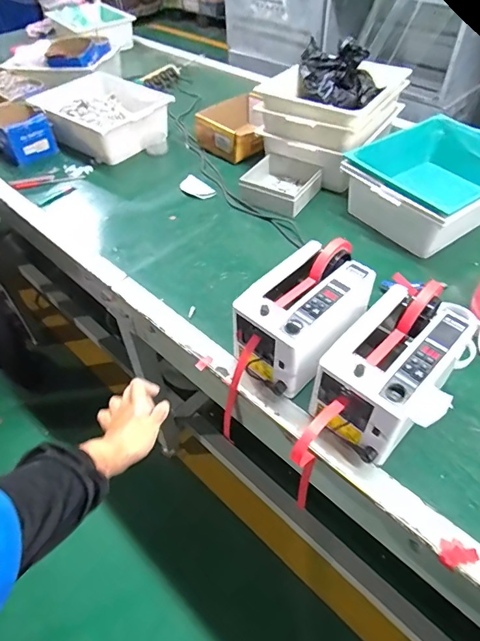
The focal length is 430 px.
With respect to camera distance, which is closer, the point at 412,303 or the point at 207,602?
the point at 412,303

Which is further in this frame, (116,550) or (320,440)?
(116,550)

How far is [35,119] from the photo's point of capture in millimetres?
1177

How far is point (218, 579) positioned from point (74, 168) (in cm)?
114.7

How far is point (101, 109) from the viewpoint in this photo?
4.333 ft

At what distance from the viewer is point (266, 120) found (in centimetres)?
108.5

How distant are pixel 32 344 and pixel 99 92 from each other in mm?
902

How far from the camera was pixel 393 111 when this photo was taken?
1.144 metres

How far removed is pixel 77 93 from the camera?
4.410 ft

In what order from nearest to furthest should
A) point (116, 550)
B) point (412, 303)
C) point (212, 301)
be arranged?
point (412, 303) → point (212, 301) → point (116, 550)

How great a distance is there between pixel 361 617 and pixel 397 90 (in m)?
1.299

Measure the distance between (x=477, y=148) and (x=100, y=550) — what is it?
1.387m

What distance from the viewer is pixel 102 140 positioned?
1.177 meters

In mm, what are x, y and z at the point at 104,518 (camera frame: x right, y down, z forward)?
(-364, 531, 1158)

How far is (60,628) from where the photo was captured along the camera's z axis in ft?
3.488

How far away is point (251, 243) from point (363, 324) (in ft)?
1.357

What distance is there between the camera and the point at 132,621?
1066 millimetres

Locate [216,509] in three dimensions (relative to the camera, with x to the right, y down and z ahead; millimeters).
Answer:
(-61, 498, 1138)

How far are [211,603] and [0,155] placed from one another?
4.427 feet

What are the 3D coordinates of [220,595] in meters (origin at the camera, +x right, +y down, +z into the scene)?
(-0.047, 0.677, 1.066)

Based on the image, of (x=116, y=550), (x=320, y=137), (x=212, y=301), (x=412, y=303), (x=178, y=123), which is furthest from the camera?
(x=178, y=123)

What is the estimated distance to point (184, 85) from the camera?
5.101 ft
